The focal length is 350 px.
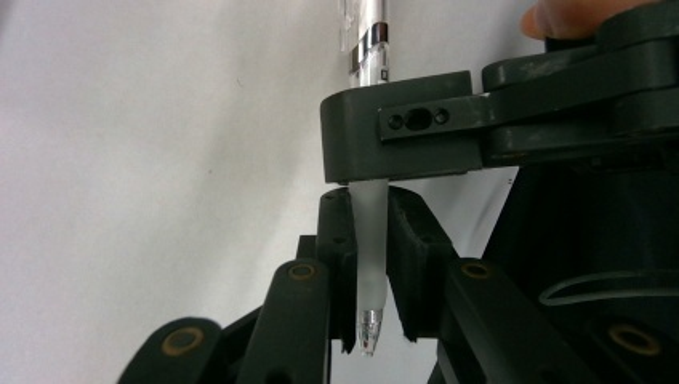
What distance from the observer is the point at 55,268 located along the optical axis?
0.154m

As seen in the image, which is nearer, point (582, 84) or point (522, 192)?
point (582, 84)

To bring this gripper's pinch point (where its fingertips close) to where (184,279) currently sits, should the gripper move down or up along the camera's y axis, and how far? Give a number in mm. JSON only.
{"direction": "down", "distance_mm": 33}

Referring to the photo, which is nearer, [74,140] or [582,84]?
[582,84]

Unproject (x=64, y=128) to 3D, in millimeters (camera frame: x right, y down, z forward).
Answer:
(-119, -28, 149)

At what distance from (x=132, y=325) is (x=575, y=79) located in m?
0.190

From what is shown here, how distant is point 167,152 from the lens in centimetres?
15.6

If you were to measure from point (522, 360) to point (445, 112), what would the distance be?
0.052 meters

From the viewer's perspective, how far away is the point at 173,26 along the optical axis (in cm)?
15.1

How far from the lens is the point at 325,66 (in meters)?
0.162

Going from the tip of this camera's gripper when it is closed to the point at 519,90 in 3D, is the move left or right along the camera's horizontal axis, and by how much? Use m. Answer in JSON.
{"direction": "right", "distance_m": 0.029}

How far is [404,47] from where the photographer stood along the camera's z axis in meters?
0.166

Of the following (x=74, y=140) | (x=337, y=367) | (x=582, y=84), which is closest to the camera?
(x=582, y=84)

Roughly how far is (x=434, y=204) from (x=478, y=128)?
10.1 cm

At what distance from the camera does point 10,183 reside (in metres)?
0.148

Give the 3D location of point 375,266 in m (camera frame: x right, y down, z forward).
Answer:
(0.009, 0.018, 0.086)

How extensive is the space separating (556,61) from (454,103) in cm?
2.4

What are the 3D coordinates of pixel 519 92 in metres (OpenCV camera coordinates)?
(0.038, -0.021, 0.073)

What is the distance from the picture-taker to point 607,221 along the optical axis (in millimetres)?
192

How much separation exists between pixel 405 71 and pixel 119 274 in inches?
6.47

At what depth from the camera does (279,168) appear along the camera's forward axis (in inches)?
6.45

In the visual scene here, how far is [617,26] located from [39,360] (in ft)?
0.770

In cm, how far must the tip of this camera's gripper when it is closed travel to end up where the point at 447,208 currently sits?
7.9

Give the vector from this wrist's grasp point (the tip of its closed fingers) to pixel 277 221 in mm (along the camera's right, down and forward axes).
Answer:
(-39, 6, 53)

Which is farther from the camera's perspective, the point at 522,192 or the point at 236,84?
the point at 522,192

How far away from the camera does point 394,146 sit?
77 mm

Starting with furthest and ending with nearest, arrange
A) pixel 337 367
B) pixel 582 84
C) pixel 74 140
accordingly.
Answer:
pixel 337 367, pixel 74 140, pixel 582 84
